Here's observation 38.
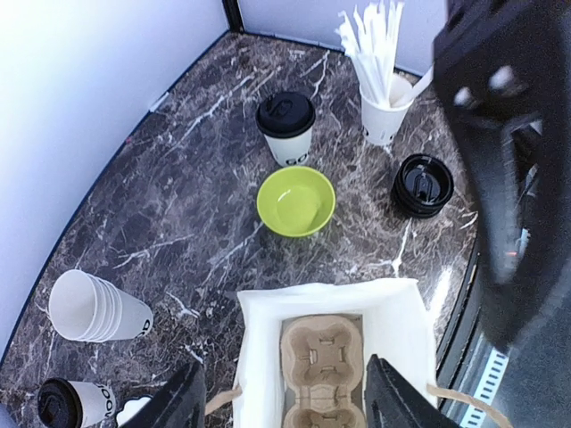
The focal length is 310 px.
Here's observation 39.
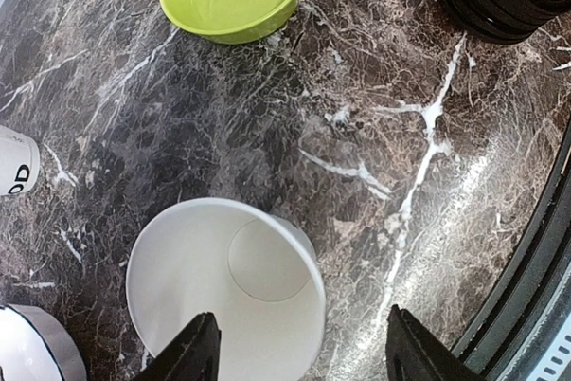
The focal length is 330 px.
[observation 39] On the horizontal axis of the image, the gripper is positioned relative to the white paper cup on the right.
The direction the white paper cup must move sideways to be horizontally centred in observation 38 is left.
